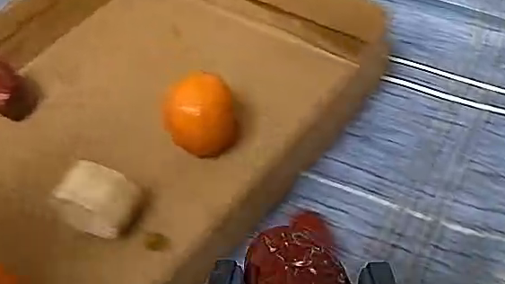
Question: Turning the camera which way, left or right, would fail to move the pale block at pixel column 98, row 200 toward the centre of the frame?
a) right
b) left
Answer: a

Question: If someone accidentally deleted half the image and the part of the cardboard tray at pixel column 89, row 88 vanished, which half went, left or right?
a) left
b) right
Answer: a

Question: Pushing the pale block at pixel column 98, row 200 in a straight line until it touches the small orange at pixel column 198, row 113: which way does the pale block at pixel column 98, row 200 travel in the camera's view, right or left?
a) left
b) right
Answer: b

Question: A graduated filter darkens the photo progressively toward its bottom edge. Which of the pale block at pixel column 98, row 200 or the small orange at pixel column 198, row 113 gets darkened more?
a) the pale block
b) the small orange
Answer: a

